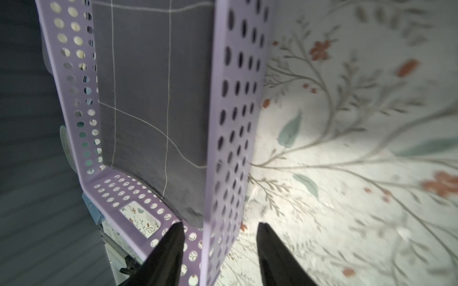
Looking at this wrist-camera photo, should the end effector go up or down to be pointed right at the plain grey cloth near 150,68? Return JSON. -> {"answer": "up"}
how far do the fingers have to go forward to get to the plain grey cloth near 150,68
In mm, please. Return JSON. -> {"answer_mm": 82}
If the gripper were to line up with the plain grey cloth near 150,68, would it shift left or right? Return JSON. -> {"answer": "left"}
